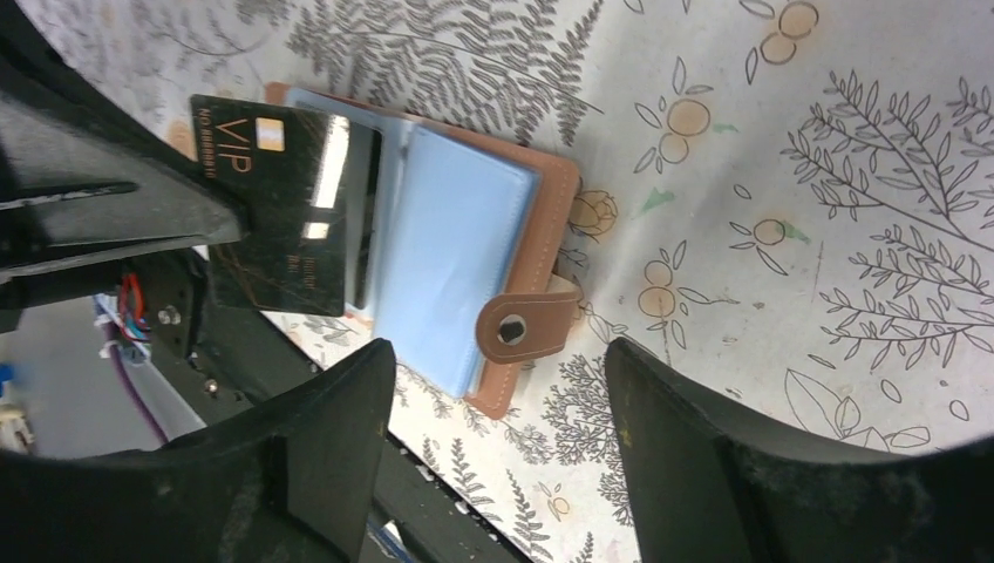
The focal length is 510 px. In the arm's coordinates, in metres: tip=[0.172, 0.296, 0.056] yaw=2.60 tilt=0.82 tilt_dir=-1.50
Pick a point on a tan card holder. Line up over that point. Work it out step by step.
Tan card holder: pixel (526, 317)
Going straight down, the gripper lands at: (509, 343)
Error right in the picture ≈ 0.001 m
Error up in the picture ≈ 0.006 m
Picture right, in the arm's axes = (cos(yaw), sin(yaw)) = (cos(2.60), sin(2.60)) = (-0.857, 0.516)
Picture up, in the arm's axes = (-sin(yaw), cos(yaw)) = (-0.516, -0.857)
Move = error right × picture right + error up × picture up = 0.001 × (-0.857, 0.516) + 0.006 × (-0.516, -0.857) = (-0.004, -0.005) m
New position = tip + move = (0.172, 0.296) + (-0.004, -0.005) = (0.168, 0.291) m
Distance to move = √((-0.004)² + (-0.005)²) = 0.006 m
Lined up to begin with (within 0.02 m)? 0.006 < 0.02, so yes
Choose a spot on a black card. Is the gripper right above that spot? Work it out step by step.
Black card: pixel (278, 151)
Going straight down, the gripper lands at: (509, 343)
Error right in the picture ≈ -0.093 m
Error up in the picture ≈ 0.058 m
Picture right, in the arm's axes = (cos(yaw), sin(yaw)) = (cos(2.60), sin(2.60)) = (-0.857, 0.516)
Picture up, in the arm's axes = (-sin(yaw), cos(yaw)) = (-0.516, -0.857)
Move = error right × picture right + error up × picture up = -0.093 × (-0.857, 0.516) + 0.058 × (-0.516, -0.857) = (0.050, -0.098) m
New position = tip + move = (0.172, 0.296) + (0.050, -0.098) = (0.222, 0.198) m
Distance to move = √(0.050² + (-0.098)²) = 0.110 m
Lined up (within 0.02 m)? 0.110 ≥ 0.02, so no
